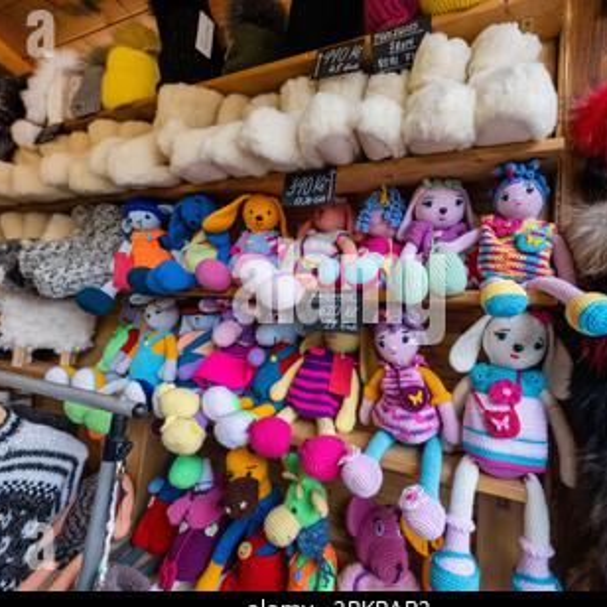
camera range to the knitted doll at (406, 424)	28.1 inches
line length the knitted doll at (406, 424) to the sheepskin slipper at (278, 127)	22.2 inches
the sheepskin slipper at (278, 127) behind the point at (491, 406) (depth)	4.2 inches
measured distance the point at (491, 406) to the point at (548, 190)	14.7 inches
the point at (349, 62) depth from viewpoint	30.5 inches
